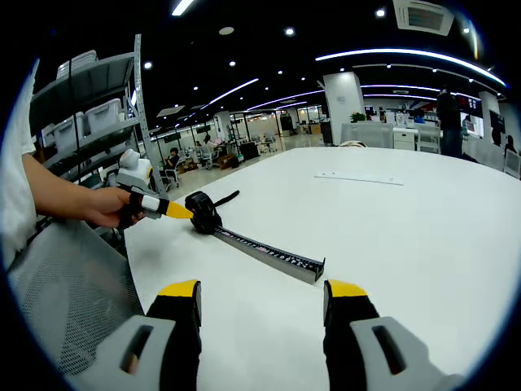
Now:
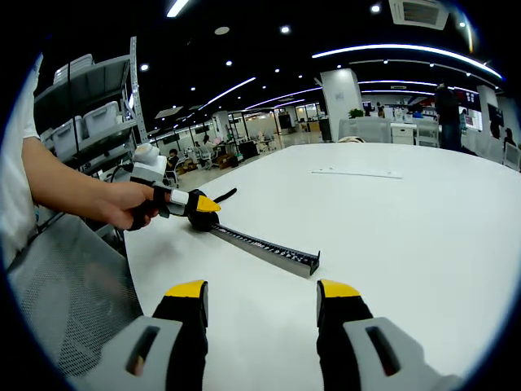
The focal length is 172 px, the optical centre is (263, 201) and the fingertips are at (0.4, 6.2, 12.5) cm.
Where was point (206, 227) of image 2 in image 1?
[209, 230]
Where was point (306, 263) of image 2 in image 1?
[311, 269]
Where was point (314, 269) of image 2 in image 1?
[319, 275]
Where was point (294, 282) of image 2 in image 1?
[298, 287]
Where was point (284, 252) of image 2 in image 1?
[289, 258]
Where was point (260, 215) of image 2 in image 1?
[264, 219]
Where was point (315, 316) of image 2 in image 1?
[321, 316]
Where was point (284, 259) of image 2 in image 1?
[289, 265]
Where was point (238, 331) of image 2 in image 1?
[241, 335]
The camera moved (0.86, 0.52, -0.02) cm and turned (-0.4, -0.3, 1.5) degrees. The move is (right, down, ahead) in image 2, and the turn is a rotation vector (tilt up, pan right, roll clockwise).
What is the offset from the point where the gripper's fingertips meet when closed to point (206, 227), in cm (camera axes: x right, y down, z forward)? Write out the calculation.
Match in image 1: (209, 230)
Lens distortion: small
Without the rotation = (209, 230) rotated by (0.4, 0.3, -1.5) degrees = (211, 230)
Shift in x = 211 - 206 = 5 px, too small to triangulate
Estimated depth ≈ 34.7 cm
Right of the camera ≈ -12.0 cm
Down from the camera ≈ 5.6 cm
From the fingertips = (right, down, depth) - fingertips = (-12.0, 5.6, 34.7) - (0.4, 6.2, 12.5) = (-12.4, -0.6, 22.2) cm
Would the fingertips close on that exact spot? no
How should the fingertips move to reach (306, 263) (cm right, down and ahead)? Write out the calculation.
Match in image 1: (311, 269)
Lens distortion: small
Without the rotation = (311, 269) rotated by (0.4, 0.3, -1.5) degrees = (314, 266)
Shift in x = 314 - 306 = 8 px, too small to triangulate
Estimated depth ≈ 19.5 cm
Right of the camera ≈ 5.3 cm
Down from the camera ≈ 7.5 cm
From the fingertips = (right, down, depth) - fingertips = (5.3, 7.5, 19.5) - (0.4, 6.2, 12.5) = (4.9, 1.3, 7.0) cm
Would the fingertips close on that exact spot? no
